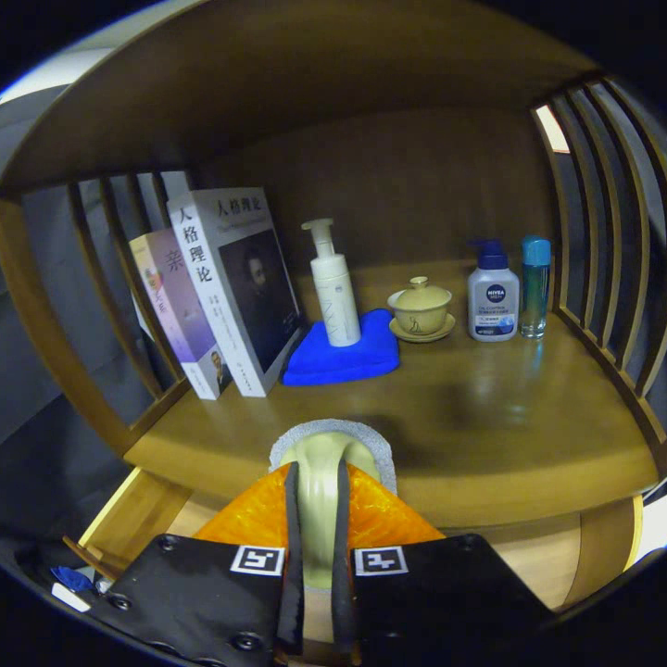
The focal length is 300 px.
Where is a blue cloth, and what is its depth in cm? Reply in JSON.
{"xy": [323, 364], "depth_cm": 34.5}
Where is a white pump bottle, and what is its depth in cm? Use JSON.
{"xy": [328, 265], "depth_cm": 33.6}
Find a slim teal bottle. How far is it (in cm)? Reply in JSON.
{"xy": [537, 248], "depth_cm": 25.7}
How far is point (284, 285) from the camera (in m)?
0.406
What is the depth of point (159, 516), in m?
0.271
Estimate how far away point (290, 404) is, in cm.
32.2
